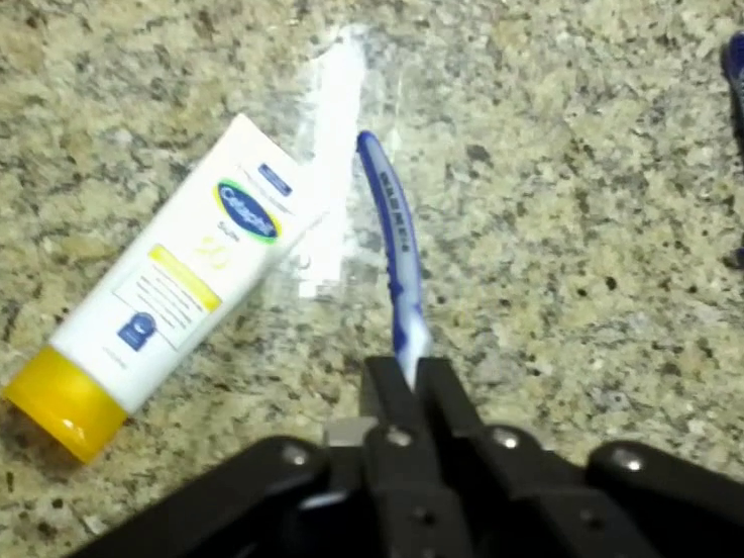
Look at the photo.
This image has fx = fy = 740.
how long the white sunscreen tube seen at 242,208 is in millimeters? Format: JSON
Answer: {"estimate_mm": 160}
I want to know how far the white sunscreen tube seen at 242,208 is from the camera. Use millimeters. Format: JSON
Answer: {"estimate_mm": 327}
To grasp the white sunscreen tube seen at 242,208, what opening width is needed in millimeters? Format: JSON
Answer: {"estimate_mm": 48}
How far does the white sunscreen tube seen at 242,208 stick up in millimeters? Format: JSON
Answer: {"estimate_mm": 33}
